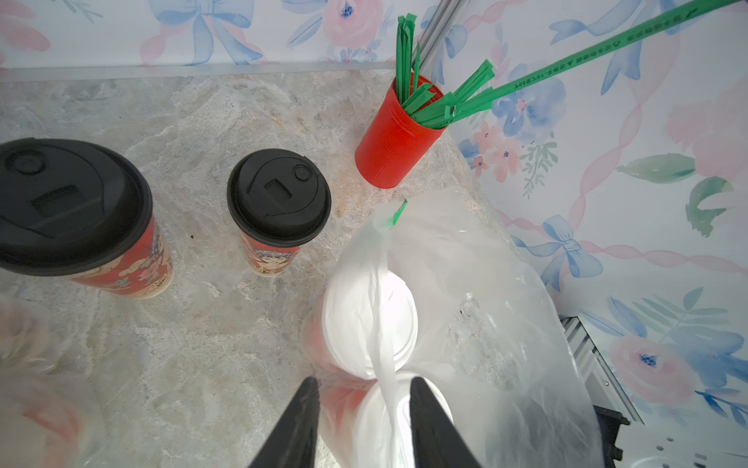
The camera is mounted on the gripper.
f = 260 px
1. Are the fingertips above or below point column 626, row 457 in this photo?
above
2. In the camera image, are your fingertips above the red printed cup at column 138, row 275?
no
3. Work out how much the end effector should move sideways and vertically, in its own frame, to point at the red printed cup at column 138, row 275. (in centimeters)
20.2 centimetres to the left, 4.3 centimetres down
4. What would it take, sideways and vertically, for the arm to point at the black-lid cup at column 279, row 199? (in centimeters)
7.5 centimetres to the left, 1.6 centimetres up
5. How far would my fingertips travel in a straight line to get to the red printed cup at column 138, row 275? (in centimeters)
24.4 centimetres
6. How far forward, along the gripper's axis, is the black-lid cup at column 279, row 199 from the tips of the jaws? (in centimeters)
14.8 centimetres
